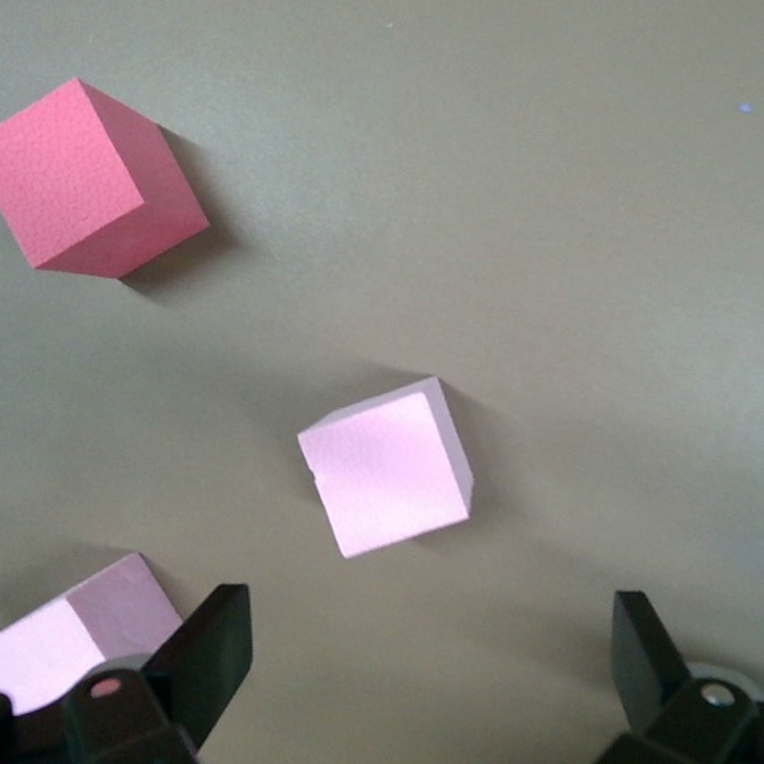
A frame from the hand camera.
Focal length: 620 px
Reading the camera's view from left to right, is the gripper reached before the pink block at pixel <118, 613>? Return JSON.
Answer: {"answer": "no"}
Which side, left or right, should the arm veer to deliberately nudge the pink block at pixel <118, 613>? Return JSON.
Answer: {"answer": "left"}
